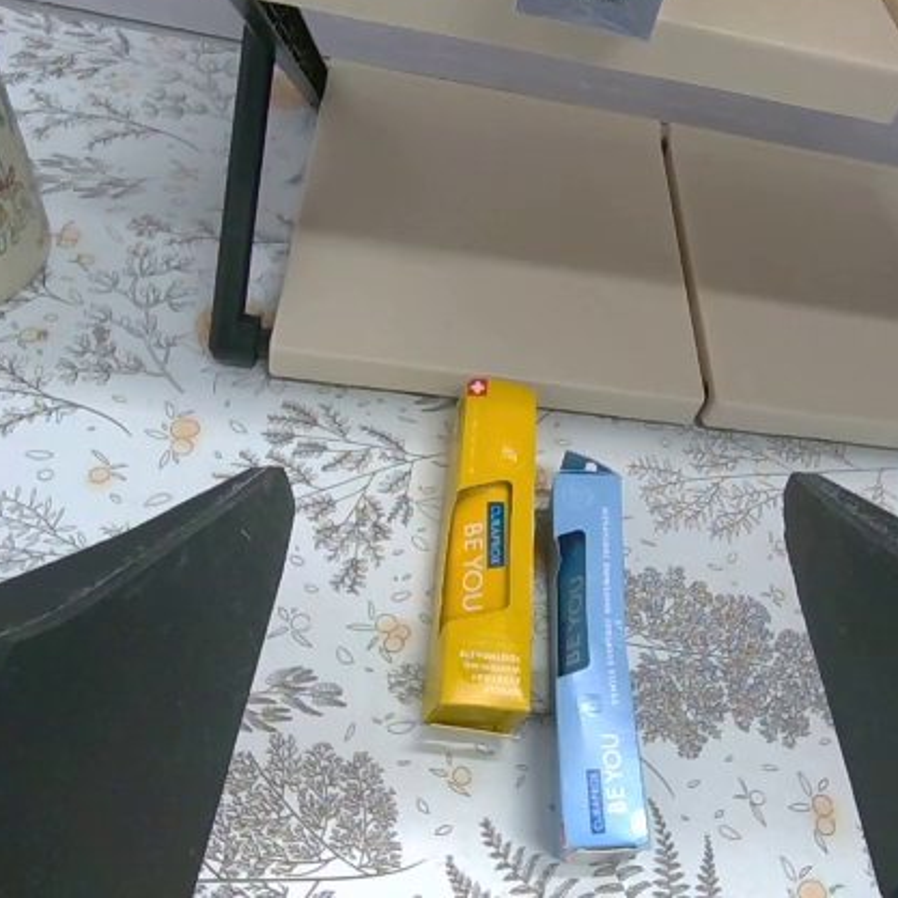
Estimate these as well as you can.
In the left-right direction, how far is the yellow carton near (481, 644) from the fingers (m)? Answer in a sentence.
Answer:
My estimate is 0.024 meters left.
Lateral offset direction of the pale blue carton near (595, 713) relative to the TCP: left or right? Answer in a sentence.
Answer:
The answer is right.
If the hand keeps moving straight where it points, how far until the fingertips are level with the pale blue carton near (595, 713) (m)? Tell me briefly.
Answer:
Looks like 0.033 meters.
